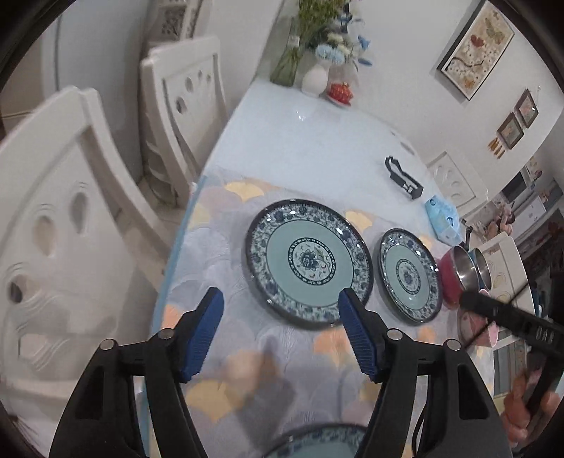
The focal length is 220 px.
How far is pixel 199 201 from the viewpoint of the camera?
0.260 m

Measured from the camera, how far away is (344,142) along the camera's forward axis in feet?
1.766

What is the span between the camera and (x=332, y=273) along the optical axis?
272mm

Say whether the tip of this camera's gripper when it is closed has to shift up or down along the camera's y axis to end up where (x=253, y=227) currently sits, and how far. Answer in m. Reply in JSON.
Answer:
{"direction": "up", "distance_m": 0.044}

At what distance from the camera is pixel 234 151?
1.191 ft

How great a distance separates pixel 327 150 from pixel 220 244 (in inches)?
14.25

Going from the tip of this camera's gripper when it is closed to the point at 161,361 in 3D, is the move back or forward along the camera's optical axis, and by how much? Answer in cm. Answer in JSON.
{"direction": "back", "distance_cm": 7.5}

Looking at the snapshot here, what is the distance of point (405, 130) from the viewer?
2.828 ft

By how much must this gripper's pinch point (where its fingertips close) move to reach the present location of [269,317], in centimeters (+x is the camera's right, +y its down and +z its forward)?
(-1.1, 5.1, 8.5)

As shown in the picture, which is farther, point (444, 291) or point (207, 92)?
point (207, 92)

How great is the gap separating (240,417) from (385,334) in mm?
172

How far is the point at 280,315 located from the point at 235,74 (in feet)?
2.426

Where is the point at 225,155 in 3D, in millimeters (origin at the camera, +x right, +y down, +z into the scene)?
(-93, -139, 350)

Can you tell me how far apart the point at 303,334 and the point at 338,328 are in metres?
0.047

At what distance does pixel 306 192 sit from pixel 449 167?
83.0 centimetres

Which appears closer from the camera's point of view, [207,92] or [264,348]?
[264,348]

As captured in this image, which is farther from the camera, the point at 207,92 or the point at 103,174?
the point at 207,92

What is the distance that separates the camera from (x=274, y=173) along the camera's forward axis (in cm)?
36.0

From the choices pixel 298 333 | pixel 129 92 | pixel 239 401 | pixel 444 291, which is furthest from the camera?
pixel 129 92

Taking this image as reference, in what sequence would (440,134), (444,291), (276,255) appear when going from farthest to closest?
(440,134)
(444,291)
(276,255)

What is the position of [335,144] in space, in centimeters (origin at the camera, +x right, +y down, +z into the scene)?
(14.2, -23.0, 50.6)

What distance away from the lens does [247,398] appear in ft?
0.527

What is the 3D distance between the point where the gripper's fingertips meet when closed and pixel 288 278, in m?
0.118

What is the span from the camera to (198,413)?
0.447 ft

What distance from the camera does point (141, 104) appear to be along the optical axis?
0.718 meters

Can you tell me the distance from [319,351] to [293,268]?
0.102m

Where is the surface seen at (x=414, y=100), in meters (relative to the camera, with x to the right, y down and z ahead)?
(0.628, -0.626, 0.717)
